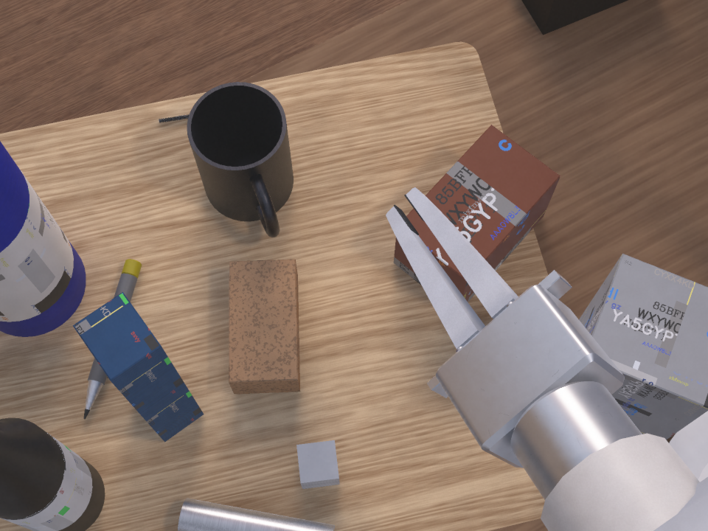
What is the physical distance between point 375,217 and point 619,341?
0.961ft

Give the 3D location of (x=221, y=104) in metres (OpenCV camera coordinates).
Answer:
(-0.103, -0.125, 0.808)

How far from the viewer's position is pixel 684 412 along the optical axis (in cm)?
61.9

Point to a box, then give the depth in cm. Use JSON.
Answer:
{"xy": [264, 327], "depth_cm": 78.1}

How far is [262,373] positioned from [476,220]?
19.5 cm

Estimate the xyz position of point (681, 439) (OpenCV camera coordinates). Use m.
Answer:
(0.243, 0.129, 0.771)

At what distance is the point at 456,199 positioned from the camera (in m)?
0.773

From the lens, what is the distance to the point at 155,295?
830mm

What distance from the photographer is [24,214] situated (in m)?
0.681

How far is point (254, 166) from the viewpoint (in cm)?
76.4

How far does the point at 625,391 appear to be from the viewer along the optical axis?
2.067 ft

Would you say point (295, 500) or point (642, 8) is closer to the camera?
point (295, 500)

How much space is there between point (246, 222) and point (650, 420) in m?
0.363

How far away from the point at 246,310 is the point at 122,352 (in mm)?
177

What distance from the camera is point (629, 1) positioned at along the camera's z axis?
928mm

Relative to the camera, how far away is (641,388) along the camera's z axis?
61.2 cm

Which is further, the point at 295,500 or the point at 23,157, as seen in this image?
the point at 23,157

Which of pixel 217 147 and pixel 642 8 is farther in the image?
pixel 642 8
